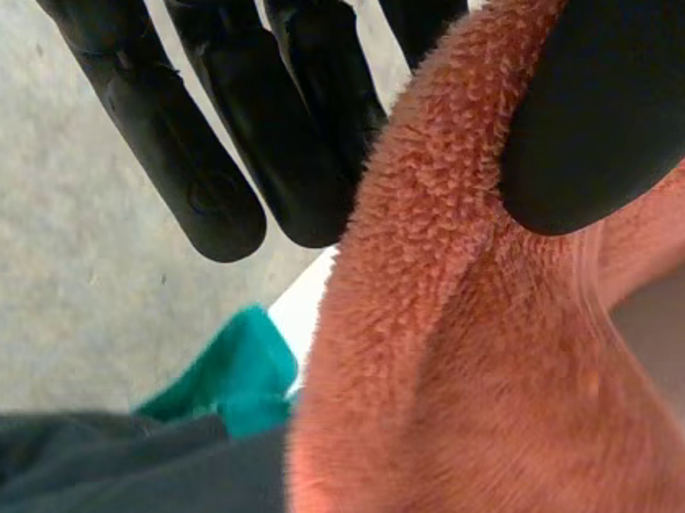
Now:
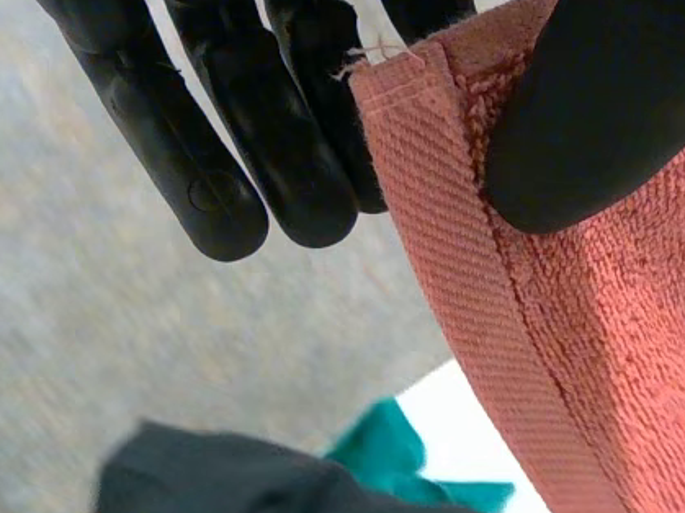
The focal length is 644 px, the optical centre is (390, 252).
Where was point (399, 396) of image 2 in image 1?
[275, 302]
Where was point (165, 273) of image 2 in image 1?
out of view
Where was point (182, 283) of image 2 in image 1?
out of view
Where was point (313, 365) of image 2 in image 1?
[160, 294]
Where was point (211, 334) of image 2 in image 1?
[21, 287]
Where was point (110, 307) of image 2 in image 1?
out of view
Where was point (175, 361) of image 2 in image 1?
out of view
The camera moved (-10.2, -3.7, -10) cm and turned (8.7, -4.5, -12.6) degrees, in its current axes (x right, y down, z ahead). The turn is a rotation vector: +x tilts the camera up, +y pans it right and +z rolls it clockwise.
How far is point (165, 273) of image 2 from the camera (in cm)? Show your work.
Same point in image 1: out of view, so can't triangulate
Depth by eye ≈ 66.4 cm
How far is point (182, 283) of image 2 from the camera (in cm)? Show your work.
Same point in image 1: out of view, so can't triangulate
Depth by eye ≈ 67.1 cm
